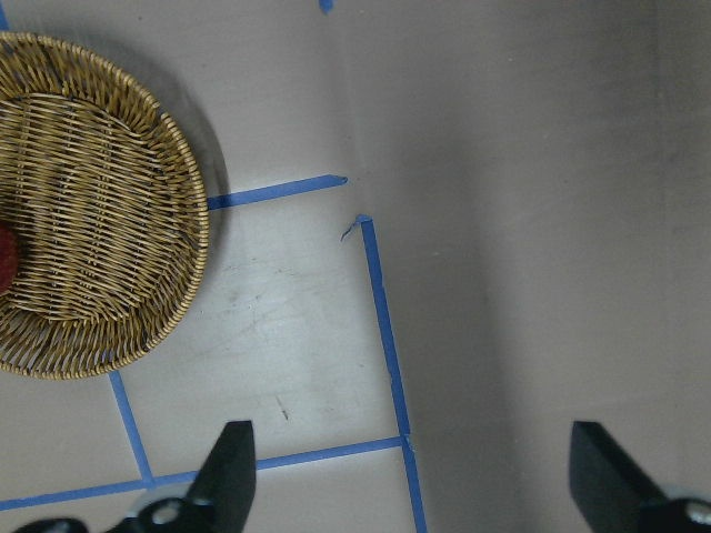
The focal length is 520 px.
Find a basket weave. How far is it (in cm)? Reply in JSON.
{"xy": [104, 204], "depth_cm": 39.9}
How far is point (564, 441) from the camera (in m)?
0.467
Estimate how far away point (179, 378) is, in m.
0.445
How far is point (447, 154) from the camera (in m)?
0.396
